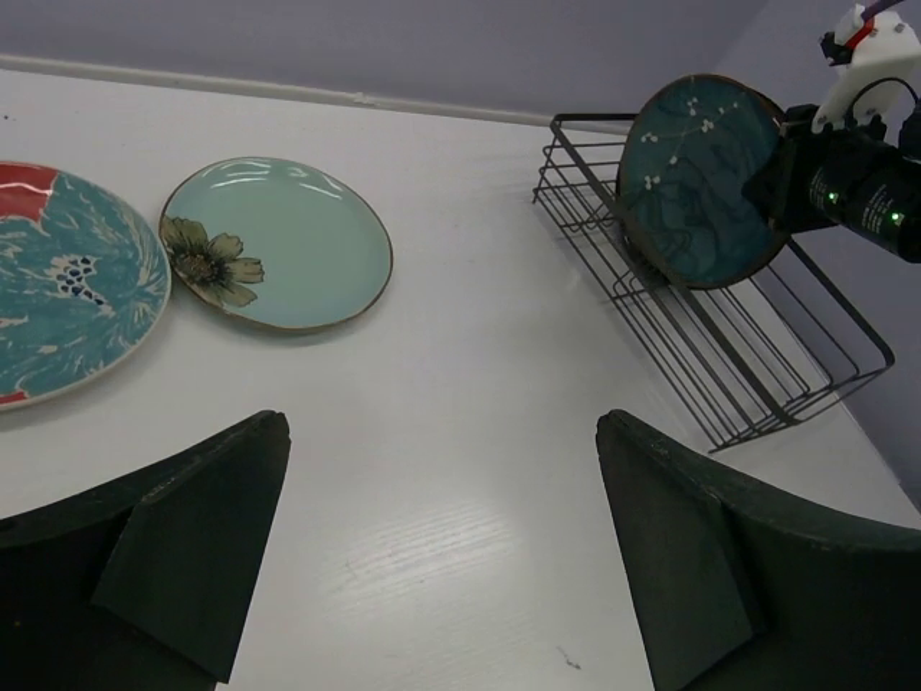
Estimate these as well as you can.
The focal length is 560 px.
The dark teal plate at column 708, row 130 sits 55 centimeters from the camera.
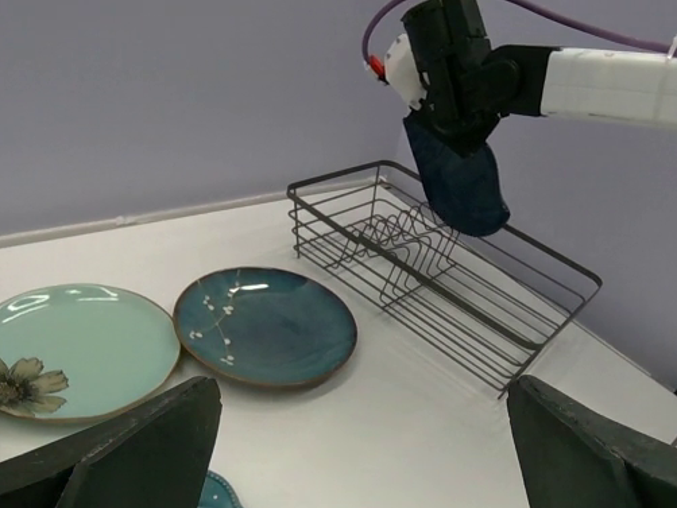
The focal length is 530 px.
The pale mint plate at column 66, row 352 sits 53 centimeters from the camera.
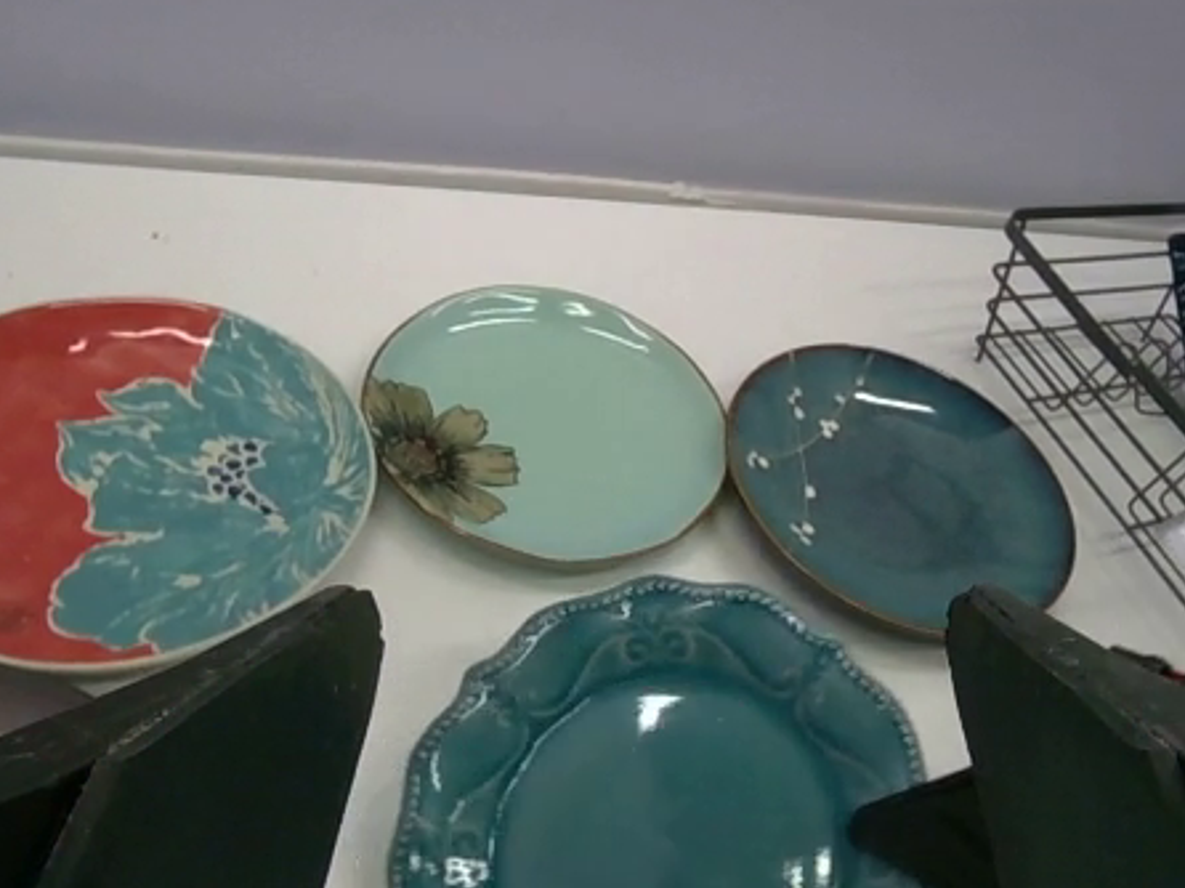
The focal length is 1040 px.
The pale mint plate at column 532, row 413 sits 57 centimeters from the camera.
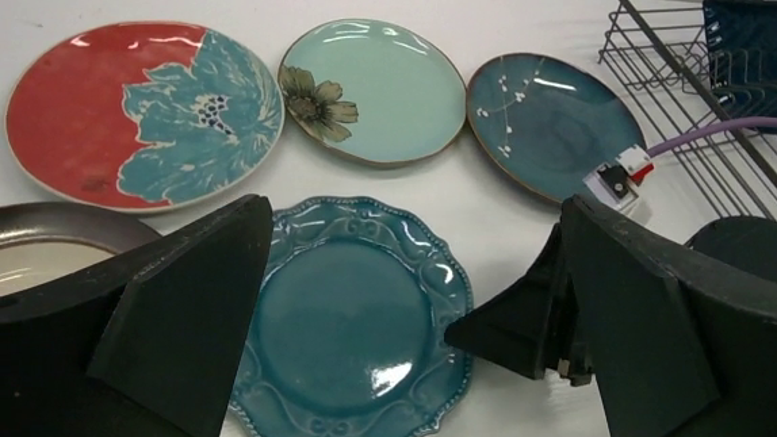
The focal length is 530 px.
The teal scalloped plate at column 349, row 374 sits 38 centimeters from the camera.
